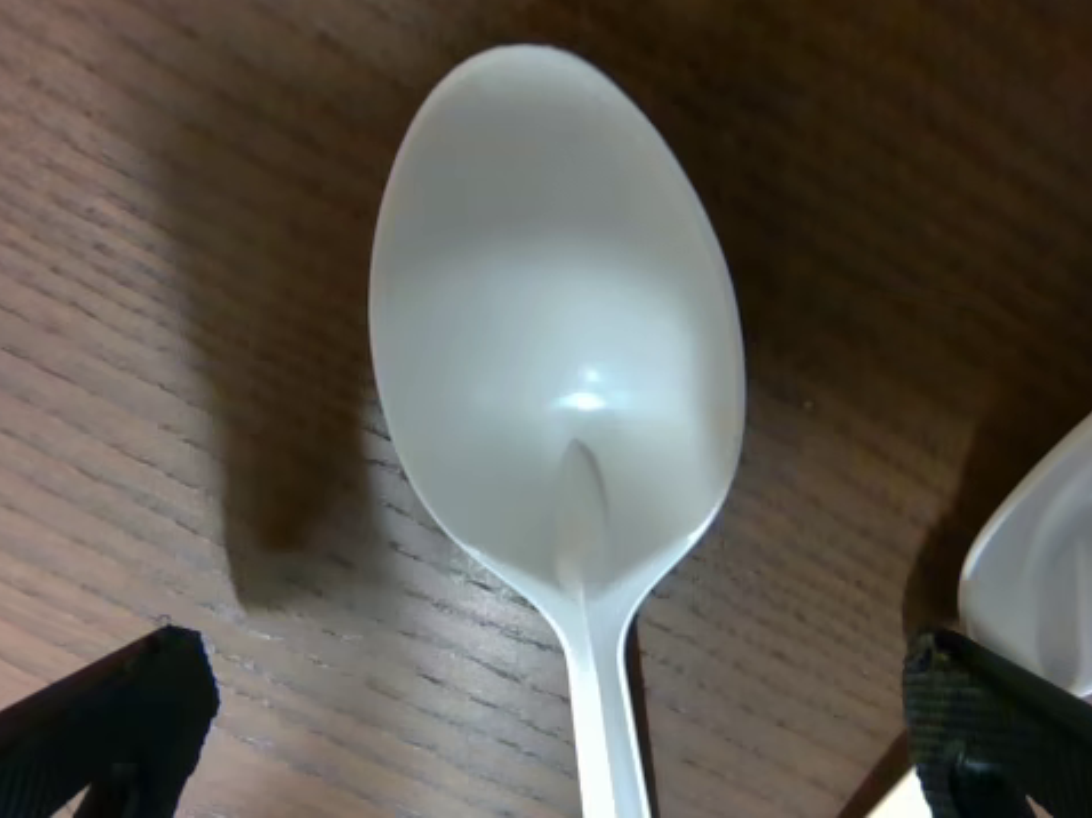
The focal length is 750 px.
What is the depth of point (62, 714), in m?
0.07
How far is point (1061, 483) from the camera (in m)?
0.08
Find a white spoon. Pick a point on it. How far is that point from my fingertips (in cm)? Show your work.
Where the fingertips would meet: at (540, 671), depth ≈ 9.5 cm
White spoon: at (558, 357), depth ≈ 8.0 cm
Forward = object depth − fingertip depth = 8.0 − 9.5 = -1.5 cm
Right of the fingertips ≈ 0.2 cm
Down from the fingertips ≈ -3.9 cm
Straight-line distance = √(forward² + right² + down²) = √((-1.5)² + 0.2² + (-3.9)²) = 4.2 cm
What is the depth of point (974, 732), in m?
0.08
